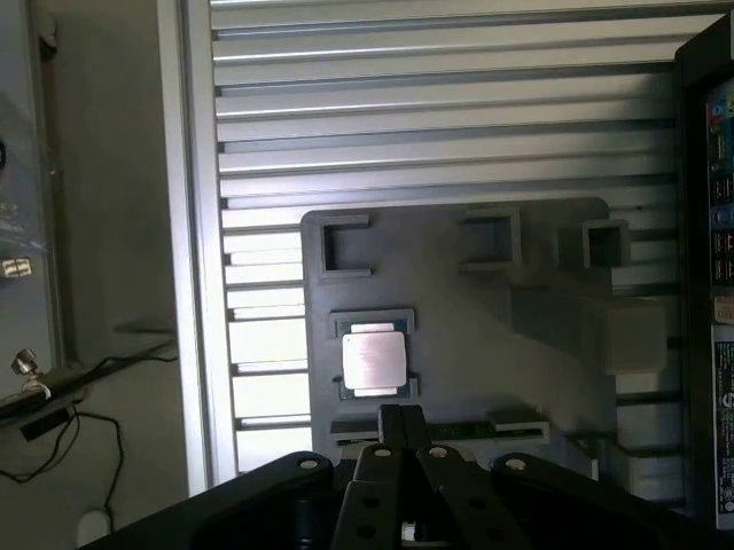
Distance of the cpu @ (374, 360) from the lens, in inches? Format: JSON Answer: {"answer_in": 11.7}
As seen in the photo, which lies farther from the camera: the surface at (578, 132) or the surface at (41, 238)? Format: JSON Answer: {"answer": "surface at (41, 238)"}
Is the surface at (99, 414) more remote from the camera than the surface at (288, 409)? Format: JSON Answer: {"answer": true}
Quick one: depth of the surface at (231, 391), in inches? Format: JSON Answer: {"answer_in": 12.6}
